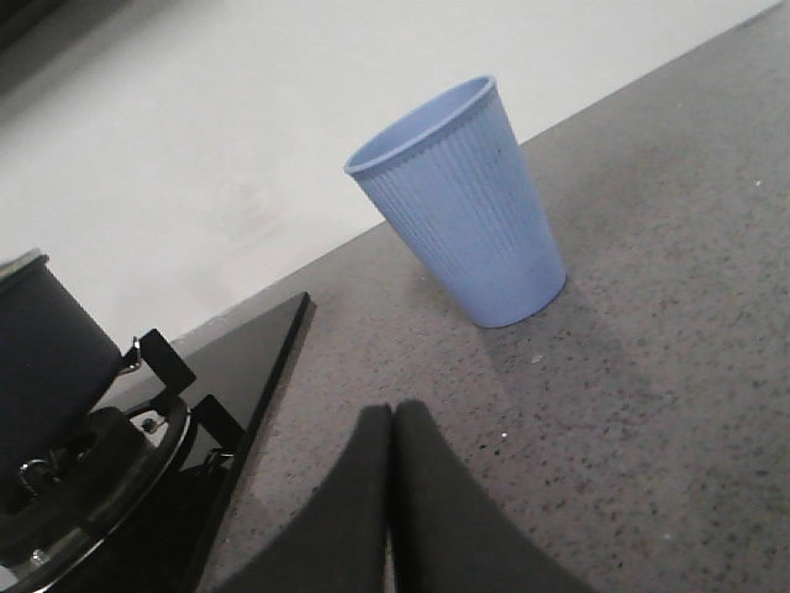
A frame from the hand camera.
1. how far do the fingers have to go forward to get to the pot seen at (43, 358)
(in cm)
20.3 centimetres
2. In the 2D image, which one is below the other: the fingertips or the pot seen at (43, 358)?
the fingertips
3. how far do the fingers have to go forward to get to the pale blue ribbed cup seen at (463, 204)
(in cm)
16.4 centimetres
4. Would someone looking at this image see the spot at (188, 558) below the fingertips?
yes
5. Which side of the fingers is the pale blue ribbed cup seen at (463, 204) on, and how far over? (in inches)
right by 1.1 inches
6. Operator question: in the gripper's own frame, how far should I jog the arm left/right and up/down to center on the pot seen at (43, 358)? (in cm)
left by 19.7 centimetres / down by 8.8 centimetres
